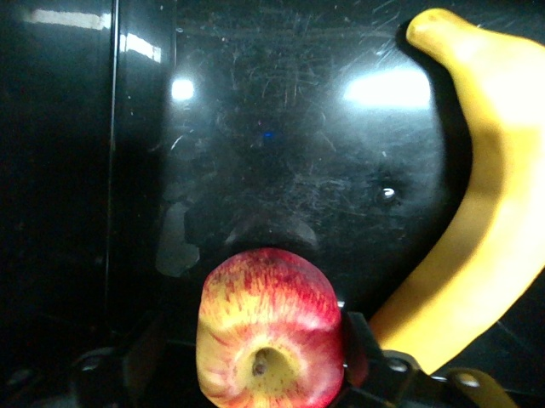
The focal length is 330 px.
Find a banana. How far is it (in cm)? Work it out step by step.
Location: (477, 238)
Edges: (449, 360), (490, 31)
Size in pixels = √((490 - 449)² + (360 - 31)²) = 332 px
Real size ≈ 15.1 cm
Depth = focal length × real size / size in pixels = 330 × 15.1 / 332 = 15.0 cm
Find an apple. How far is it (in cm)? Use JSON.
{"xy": [270, 327], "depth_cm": 12.3}
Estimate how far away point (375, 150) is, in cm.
17.0
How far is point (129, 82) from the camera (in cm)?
16.5
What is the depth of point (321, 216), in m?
0.179
